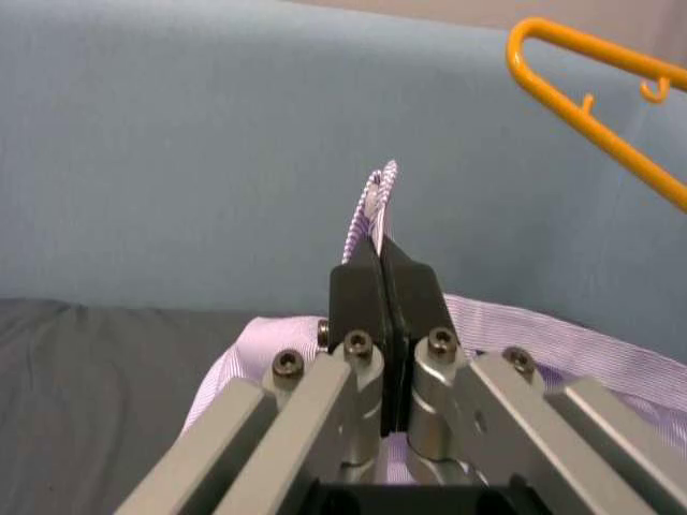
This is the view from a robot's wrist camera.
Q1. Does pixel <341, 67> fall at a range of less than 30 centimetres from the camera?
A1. No.

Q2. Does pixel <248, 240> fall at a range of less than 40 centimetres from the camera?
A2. No.

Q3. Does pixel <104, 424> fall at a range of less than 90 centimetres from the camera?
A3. Yes.

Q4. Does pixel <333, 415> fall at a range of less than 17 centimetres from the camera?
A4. Yes.

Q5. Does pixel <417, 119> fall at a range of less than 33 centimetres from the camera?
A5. No.

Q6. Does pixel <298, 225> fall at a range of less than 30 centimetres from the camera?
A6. No.

